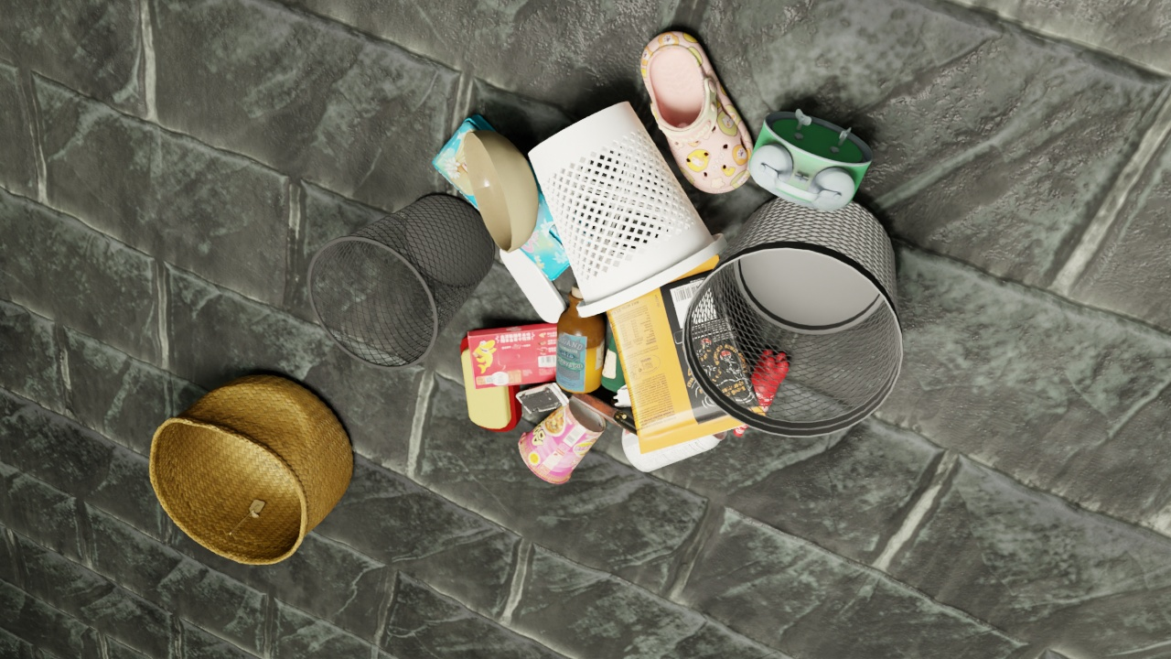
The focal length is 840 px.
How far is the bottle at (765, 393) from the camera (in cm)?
113.0
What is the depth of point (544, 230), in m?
1.094
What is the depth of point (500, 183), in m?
1.001
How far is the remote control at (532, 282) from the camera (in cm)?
118.2
